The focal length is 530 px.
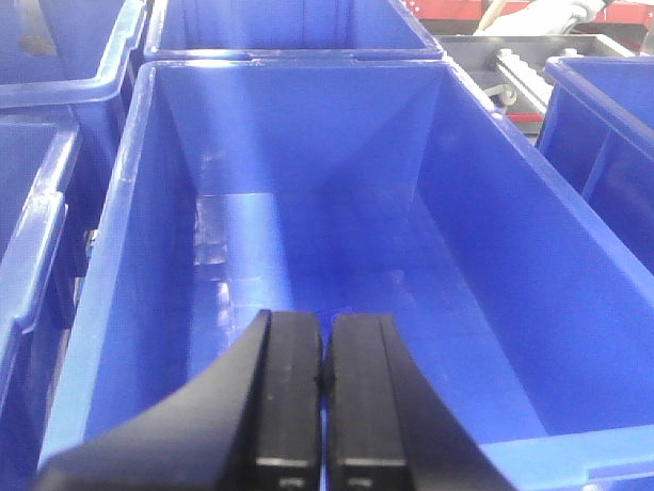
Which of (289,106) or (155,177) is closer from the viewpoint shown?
(155,177)

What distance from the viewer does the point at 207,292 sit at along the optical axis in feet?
1.735

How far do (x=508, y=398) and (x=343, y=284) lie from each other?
0.188 m

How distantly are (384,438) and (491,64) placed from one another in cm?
118.1

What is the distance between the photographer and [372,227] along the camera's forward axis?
2.066ft

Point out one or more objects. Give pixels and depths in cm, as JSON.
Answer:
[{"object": "empty blue bin", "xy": [132, 313], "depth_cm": 34.7}]

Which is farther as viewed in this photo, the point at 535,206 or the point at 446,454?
the point at 535,206

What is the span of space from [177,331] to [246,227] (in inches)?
6.62

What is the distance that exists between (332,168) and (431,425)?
586 millimetres

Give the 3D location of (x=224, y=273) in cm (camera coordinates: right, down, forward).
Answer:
(-10.8, 3.0, 55.2)

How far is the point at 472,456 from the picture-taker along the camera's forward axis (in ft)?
0.240

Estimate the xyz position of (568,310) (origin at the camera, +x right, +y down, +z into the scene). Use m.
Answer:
(0.180, 0.048, 0.405)

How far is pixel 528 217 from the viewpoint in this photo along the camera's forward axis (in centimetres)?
45.0

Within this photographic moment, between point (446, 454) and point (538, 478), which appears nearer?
point (446, 454)

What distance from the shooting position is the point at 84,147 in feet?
1.545

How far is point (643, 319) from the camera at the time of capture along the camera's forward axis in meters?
0.335

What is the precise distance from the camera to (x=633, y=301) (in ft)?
1.126

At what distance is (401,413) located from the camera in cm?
8.3
